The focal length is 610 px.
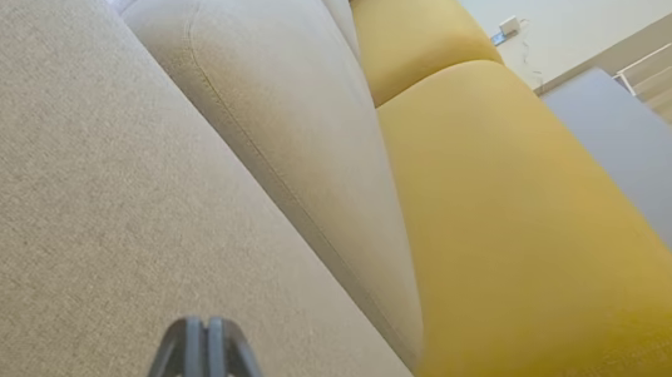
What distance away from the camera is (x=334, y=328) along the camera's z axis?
0.429m

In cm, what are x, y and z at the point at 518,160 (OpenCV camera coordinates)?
(32.8, -4.5, 124.7)

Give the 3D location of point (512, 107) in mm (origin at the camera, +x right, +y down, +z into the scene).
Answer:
(368, -168, 1467)

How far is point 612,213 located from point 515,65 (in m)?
1.364

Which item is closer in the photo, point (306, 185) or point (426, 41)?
point (306, 185)

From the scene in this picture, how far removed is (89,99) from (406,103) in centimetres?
147.6

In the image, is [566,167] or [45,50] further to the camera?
[566,167]

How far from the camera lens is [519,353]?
0.861 metres

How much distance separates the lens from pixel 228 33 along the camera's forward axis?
737 millimetres

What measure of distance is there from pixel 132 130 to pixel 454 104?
1325 millimetres

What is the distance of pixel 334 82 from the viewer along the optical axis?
3.670 feet

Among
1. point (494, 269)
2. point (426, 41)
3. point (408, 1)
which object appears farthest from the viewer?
point (408, 1)

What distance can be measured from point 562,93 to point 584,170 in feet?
3.053

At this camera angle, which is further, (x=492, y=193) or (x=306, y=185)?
(x=492, y=193)

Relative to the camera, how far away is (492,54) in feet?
6.252

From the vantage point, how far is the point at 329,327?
0.422m

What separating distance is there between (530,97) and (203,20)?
1013 mm

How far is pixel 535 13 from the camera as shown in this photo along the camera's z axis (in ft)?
8.402

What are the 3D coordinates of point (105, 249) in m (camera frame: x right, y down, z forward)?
(-0.095, 0.024, 0.244)

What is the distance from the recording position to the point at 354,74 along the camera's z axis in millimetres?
1471

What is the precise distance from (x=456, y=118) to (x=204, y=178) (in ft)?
3.939

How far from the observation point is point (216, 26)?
726 millimetres

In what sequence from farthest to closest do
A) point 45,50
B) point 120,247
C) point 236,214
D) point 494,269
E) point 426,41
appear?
point 426,41 > point 494,269 > point 236,214 > point 45,50 > point 120,247
